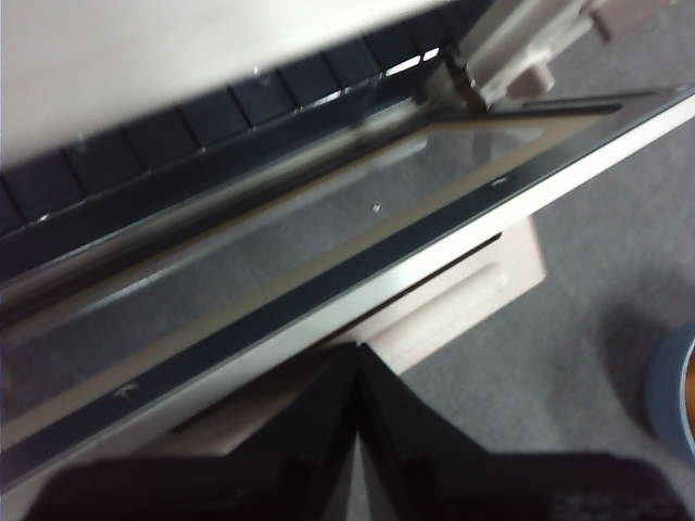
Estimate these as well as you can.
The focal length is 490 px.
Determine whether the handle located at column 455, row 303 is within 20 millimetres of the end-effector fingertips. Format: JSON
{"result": false}

